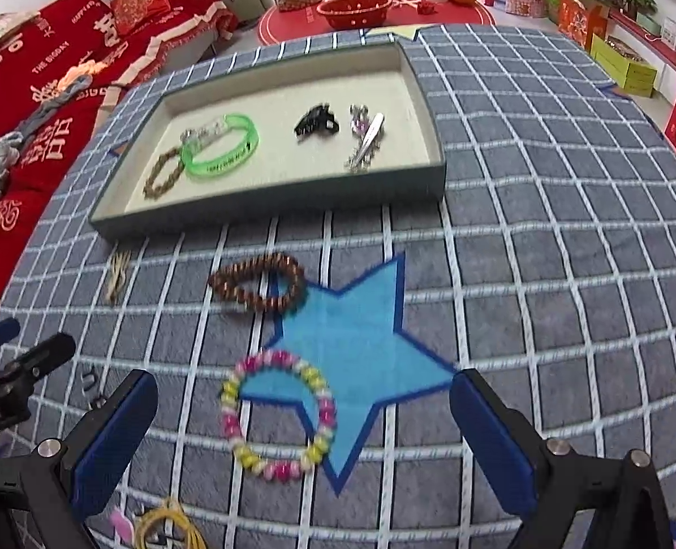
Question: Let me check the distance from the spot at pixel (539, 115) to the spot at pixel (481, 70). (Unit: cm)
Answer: 9.7 centimeters

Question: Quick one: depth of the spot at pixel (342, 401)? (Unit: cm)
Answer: 17.3 centimeters

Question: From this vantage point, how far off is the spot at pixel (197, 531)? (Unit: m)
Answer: 0.140 meters

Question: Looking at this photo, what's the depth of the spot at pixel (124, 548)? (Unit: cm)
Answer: 13.4 centimeters

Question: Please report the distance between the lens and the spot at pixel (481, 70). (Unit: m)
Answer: 0.315 meters

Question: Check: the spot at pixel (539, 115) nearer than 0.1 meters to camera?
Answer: No

